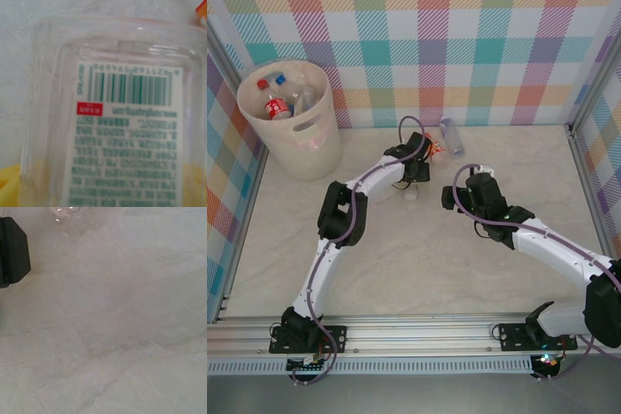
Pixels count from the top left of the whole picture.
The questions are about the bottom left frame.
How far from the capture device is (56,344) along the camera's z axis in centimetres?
28.1

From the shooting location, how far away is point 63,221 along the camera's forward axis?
29.4cm

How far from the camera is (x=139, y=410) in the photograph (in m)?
0.245

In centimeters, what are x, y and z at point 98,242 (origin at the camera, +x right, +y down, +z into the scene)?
(-0.6, -7.3, 32.2)

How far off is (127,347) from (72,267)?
0.106 metres

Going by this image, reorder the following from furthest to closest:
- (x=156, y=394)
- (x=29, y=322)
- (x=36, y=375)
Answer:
(x=29, y=322) → (x=36, y=375) → (x=156, y=394)

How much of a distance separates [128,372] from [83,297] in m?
0.087

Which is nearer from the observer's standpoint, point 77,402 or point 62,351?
point 77,402

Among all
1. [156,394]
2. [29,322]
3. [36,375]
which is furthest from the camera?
[29,322]

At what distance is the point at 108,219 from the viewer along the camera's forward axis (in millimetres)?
333

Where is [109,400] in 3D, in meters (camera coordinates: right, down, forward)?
(0.004, 0.076, 0.252)

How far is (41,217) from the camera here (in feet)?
1.161

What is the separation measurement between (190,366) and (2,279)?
172 millimetres

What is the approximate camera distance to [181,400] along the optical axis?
243mm

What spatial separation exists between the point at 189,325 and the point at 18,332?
0.162 m

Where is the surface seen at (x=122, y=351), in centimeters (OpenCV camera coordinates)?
(1.7, 3.6, 26.8)

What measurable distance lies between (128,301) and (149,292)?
0.021 m

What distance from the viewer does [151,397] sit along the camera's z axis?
248mm

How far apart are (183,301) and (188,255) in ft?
0.166

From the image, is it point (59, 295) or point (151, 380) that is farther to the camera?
point (59, 295)

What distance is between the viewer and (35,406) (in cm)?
26.0

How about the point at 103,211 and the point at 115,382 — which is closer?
the point at 115,382

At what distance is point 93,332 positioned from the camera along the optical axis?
280 millimetres
